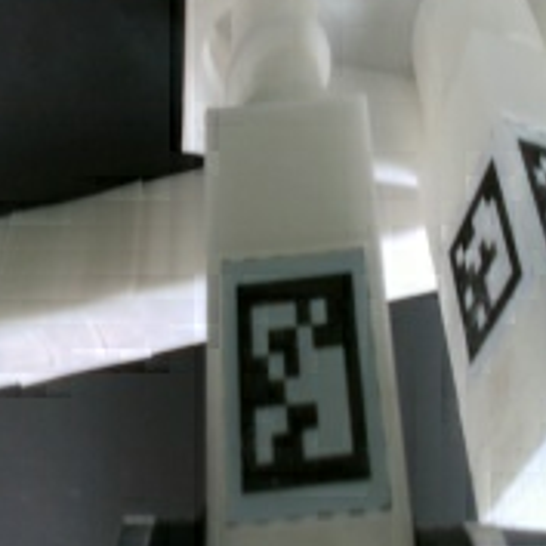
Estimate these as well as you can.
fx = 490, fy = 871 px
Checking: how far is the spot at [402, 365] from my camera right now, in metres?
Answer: 0.243 metres from the camera.
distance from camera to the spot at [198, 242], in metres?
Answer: The depth is 0.165 metres.
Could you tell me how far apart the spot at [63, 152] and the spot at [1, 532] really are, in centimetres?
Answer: Somewhere around 19.8 centimetres.
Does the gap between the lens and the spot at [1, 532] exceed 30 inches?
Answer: nope
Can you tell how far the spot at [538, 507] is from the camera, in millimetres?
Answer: 105 millimetres or so.
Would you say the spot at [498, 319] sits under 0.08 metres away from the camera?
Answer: nope
